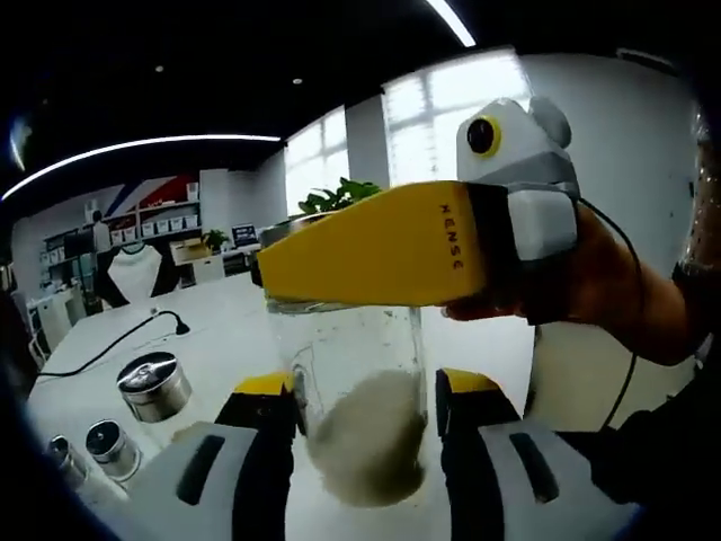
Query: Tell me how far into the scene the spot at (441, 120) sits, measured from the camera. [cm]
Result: 205.2 centimeters.
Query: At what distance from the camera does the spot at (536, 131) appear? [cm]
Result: 8.4 centimeters.
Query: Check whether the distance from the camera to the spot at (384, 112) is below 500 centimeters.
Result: Yes.
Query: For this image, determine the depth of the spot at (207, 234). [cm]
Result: 260.0 centimeters.
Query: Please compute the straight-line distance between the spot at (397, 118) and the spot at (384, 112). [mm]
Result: 202 millimeters.
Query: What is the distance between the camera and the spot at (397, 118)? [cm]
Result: 238.1 centimeters.
